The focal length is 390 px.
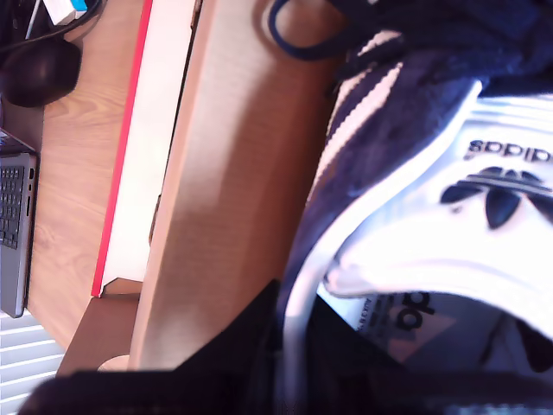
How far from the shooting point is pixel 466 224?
0.088 metres

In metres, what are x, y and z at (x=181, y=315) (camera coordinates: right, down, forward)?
(-0.042, 0.046, 0.168)

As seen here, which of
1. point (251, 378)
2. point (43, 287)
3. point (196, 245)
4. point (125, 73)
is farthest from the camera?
point (43, 287)

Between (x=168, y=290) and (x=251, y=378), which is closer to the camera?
(x=251, y=378)

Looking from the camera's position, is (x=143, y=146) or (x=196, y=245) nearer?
(x=196, y=245)

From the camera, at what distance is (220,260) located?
0.161 metres

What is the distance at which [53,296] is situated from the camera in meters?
0.490

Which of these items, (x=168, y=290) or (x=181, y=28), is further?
(x=181, y=28)

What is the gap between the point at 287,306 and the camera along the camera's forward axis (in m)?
0.098

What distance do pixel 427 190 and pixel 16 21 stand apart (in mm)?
643

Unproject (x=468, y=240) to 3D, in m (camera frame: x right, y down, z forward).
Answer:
(0.041, 0.007, 0.087)

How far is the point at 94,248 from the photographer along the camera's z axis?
1.404 ft

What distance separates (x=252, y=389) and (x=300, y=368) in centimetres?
1.7

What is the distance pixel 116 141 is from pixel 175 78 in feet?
0.443

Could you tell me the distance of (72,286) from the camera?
458 millimetres

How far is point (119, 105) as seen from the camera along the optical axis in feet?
1.360

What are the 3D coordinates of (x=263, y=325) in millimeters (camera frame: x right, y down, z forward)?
(-4, 29, 97)

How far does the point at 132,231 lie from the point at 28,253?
0.289 m

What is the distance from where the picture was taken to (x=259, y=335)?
0.092m

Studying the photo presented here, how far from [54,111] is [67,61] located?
87 millimetres

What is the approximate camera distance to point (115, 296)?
15.20 inches

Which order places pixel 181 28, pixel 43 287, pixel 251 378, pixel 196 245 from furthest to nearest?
pixel 43 287, pixel 181 28, pixel 196 245, pixel 251 378

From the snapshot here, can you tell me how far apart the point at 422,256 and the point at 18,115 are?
0.689 m
